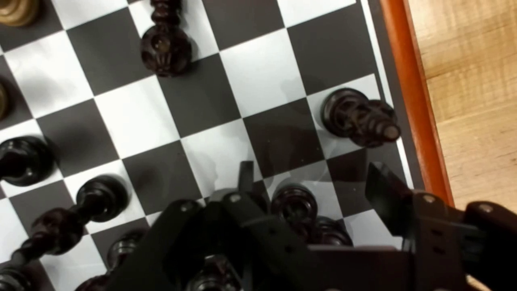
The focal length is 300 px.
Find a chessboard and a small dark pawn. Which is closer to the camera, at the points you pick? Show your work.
Chessboard: at (153, 129), depth ≈ 17.8 cm
Small dark pawn: at (358, 118), depth ≈ 12.2 cm
Compare the depths: 12.2 < 17.8
Answer: small dark pawn
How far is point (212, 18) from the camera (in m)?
0.165
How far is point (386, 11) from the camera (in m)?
0.164
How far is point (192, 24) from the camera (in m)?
0.165
